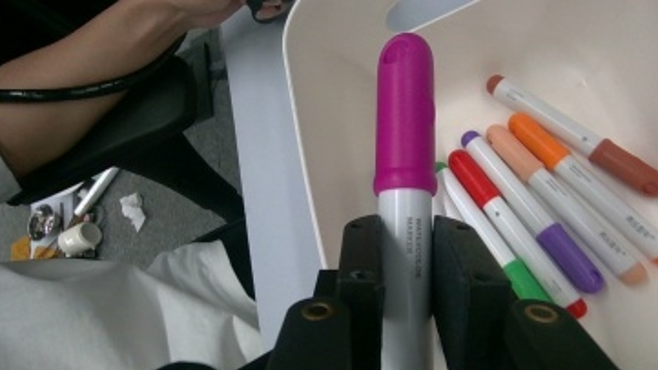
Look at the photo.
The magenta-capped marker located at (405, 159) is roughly 1.7 cm across.
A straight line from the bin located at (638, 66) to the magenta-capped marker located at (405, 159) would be 22.1 cm long.
